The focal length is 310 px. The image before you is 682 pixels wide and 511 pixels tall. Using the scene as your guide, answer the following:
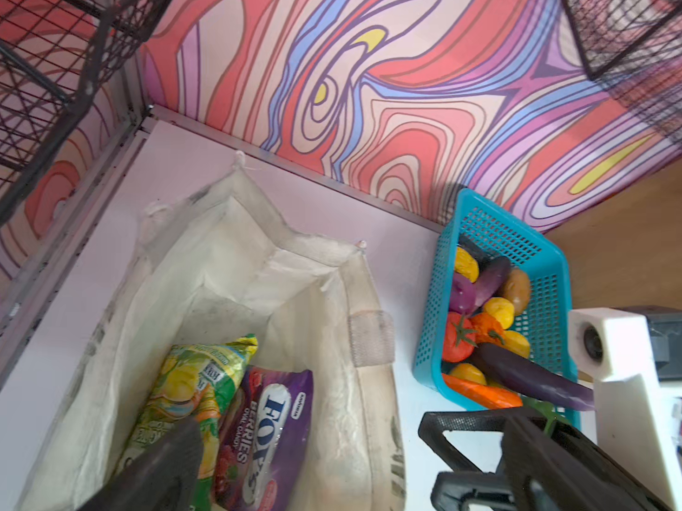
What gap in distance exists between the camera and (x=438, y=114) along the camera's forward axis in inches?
18.95

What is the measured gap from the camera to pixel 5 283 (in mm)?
386

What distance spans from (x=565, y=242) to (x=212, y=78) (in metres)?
0.70

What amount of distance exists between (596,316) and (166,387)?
0.35m

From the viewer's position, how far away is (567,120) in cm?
46.0

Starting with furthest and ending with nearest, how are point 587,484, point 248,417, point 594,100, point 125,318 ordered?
1. point 594,100
2. point 248,417
3. point 125,318
4. point 587,484

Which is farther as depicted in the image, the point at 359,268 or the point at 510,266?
the point at 510,266

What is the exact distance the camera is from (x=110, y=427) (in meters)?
0.17

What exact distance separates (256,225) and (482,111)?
0.40 metres

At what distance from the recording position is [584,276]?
21.80 inches

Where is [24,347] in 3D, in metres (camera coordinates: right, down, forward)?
(-0.334, 0.091, 0.341)

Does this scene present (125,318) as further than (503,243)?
No

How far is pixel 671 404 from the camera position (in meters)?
0.14

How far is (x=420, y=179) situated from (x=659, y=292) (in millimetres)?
398

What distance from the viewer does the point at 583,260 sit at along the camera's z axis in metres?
0.56

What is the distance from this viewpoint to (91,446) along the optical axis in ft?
0.51

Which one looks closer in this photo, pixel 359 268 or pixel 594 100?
pixel 359 268

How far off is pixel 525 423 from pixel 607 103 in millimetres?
539

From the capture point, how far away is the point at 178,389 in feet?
1.00

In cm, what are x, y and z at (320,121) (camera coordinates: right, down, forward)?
(-3.3, -20.6, 51.7)

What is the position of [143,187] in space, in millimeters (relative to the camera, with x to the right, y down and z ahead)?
(-278, -89, 453)

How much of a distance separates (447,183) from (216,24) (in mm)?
431

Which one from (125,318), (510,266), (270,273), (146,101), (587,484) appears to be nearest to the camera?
(587,484)
